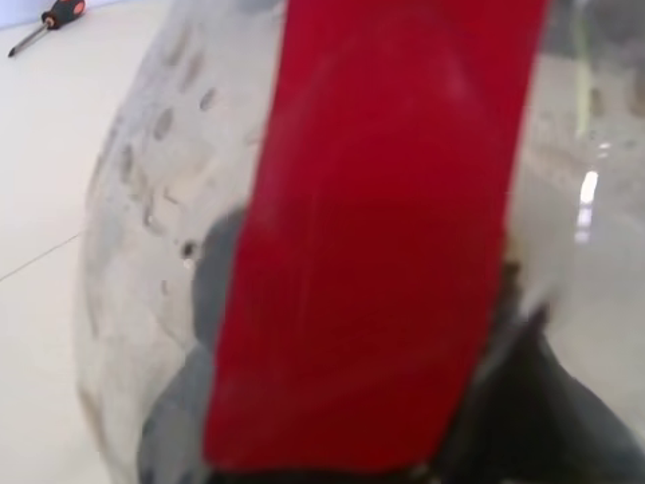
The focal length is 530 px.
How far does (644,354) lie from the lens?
18.5cm

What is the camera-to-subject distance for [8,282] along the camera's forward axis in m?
0.283

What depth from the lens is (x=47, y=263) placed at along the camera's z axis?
29.6 cm

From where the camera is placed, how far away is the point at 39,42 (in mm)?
617
